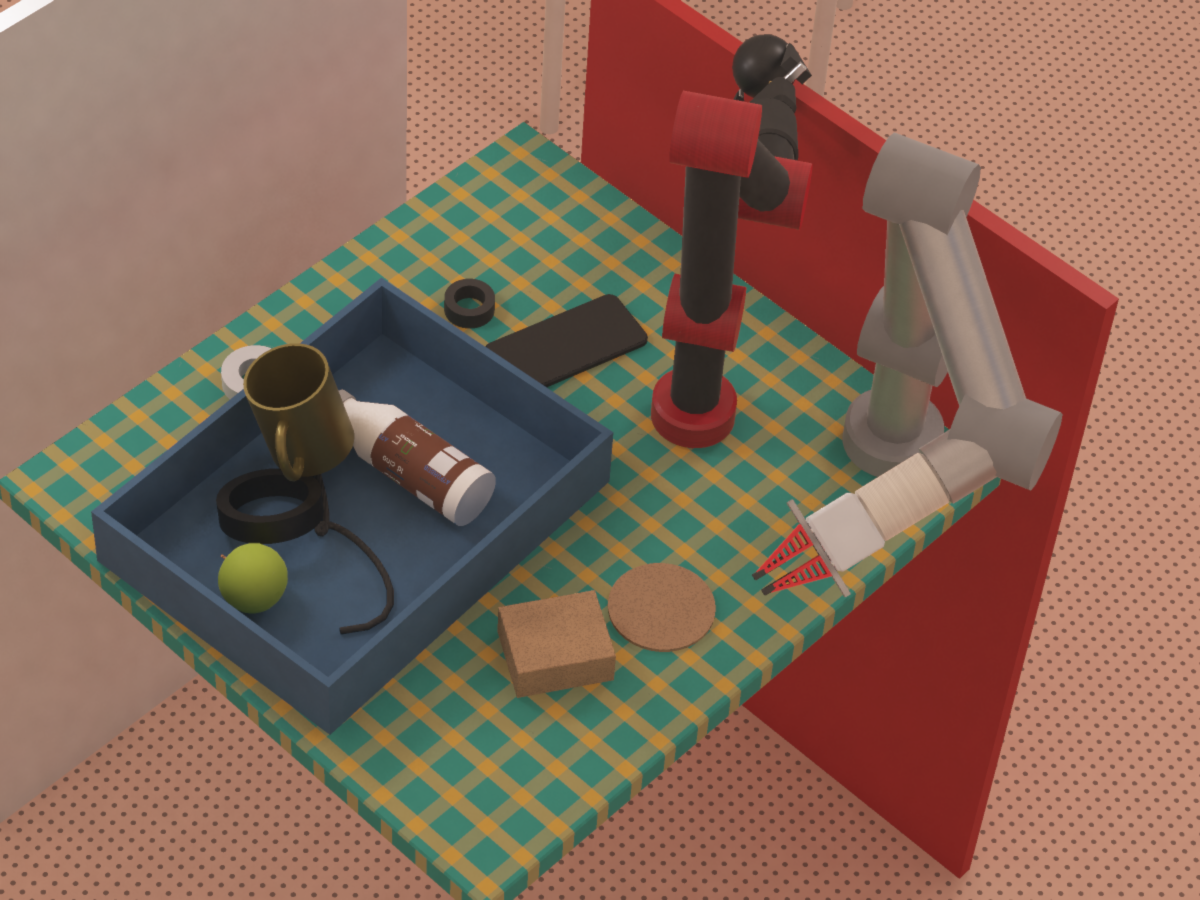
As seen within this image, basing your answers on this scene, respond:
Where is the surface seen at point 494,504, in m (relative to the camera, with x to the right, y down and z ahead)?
(-0.102, 0.053, 3.026)

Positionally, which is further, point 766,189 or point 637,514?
point 637,514

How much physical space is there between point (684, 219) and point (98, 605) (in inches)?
45.02

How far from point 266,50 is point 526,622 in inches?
29.65

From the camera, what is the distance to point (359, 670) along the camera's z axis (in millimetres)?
2825

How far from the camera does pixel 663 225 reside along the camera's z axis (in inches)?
129.12

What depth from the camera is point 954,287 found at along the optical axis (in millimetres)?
2727

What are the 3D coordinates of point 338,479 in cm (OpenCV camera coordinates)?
(-25.4, 2.9, 303.6)

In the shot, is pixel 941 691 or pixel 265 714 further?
pixel 941 691

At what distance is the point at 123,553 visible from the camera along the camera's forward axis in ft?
9.557

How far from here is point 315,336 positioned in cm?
305.7

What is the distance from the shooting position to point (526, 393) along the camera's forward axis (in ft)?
9.989

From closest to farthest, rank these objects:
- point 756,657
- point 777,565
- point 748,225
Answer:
point 777,565 → point 756,657 → point 748,225

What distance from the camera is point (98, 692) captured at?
12.439 ft

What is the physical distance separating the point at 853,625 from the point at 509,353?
717mm

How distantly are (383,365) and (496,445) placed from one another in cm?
15.2

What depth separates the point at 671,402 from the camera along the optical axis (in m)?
3.078
